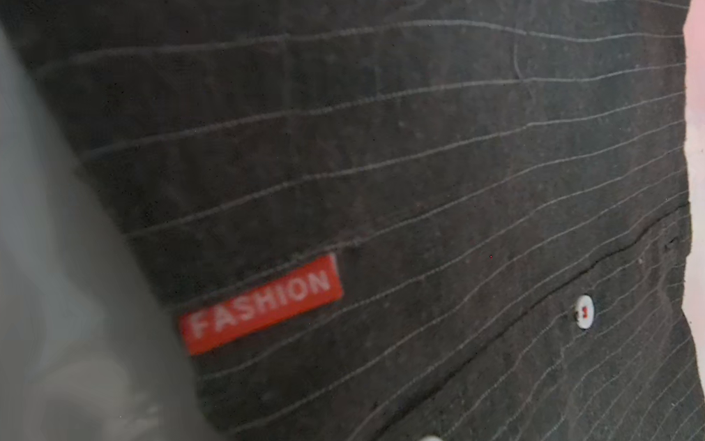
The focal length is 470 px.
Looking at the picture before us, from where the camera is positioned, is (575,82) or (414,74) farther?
(575,82)

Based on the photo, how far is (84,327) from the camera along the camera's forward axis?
3.60 inches

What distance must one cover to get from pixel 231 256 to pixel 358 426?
0.151ft

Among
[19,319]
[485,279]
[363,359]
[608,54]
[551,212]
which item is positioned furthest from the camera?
[608,54]

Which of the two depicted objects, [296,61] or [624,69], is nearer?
[296,61]

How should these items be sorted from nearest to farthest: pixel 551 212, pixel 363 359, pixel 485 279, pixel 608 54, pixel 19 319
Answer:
pixel 19 319
pixel 363 359
pixel 485 279
pixel 551 212
pixel 608 54

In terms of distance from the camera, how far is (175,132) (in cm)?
8.7

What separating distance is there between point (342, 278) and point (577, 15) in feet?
0.450

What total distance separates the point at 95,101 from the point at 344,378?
2.55 inches

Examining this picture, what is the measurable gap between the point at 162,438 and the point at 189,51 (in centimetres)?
6.5

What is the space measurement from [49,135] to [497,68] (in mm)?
104

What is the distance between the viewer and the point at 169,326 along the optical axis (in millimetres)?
98

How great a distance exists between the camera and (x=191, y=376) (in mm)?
100

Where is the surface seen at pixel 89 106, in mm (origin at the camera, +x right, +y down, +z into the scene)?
(-37, -16, 83)

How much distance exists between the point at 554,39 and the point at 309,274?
119 mm

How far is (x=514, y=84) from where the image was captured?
13.9 cm

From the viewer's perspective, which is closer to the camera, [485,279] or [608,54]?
[485,279]

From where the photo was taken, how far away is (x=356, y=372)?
107 millimetres

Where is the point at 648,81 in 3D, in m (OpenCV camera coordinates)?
(0.145, -0.065, 0.205)

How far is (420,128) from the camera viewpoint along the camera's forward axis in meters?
0.113

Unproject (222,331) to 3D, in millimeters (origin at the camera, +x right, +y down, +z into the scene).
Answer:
(-22, 19, 94)

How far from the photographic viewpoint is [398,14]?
0.110 meters

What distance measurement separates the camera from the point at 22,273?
0.087 meters
